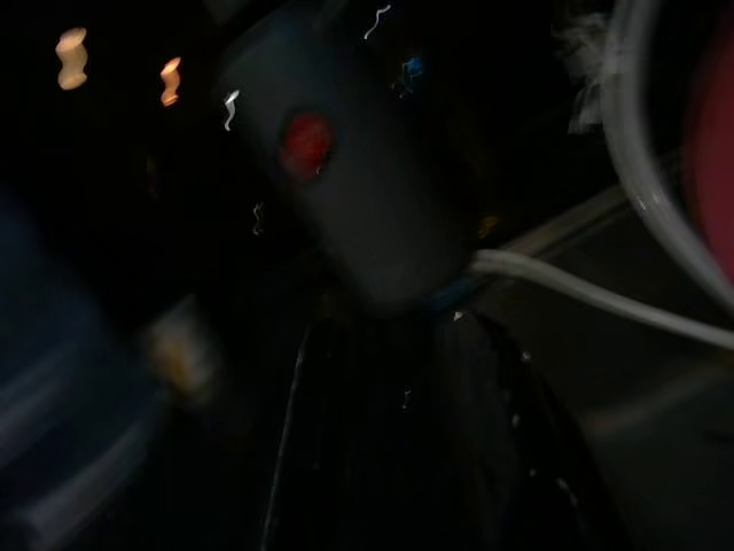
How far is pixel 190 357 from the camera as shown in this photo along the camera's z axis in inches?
19.00

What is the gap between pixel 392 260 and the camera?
0.393 metres

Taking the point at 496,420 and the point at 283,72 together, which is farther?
the point at 283,72

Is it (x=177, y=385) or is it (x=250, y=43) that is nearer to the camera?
(x=250, y=43)

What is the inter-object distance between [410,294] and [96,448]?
1.003ft

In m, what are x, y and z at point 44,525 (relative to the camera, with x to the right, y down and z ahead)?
(-0.270, 0.207, 0.384)

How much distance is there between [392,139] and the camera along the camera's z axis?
14.33 inches

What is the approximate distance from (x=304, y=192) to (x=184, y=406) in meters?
0.249

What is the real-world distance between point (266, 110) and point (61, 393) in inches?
11.62

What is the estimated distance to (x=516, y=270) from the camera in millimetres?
404

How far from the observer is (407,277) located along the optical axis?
396 millimetres

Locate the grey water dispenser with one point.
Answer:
[357,185]

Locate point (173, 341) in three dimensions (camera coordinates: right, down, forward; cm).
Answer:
(-20.3, 6.9, 47.8)

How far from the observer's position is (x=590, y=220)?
40.1cm

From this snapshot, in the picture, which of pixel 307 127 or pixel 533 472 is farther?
pixel 307 127

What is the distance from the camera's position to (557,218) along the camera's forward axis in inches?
16.86

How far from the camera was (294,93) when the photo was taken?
35.5 cm

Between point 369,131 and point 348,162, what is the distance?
0.094ft
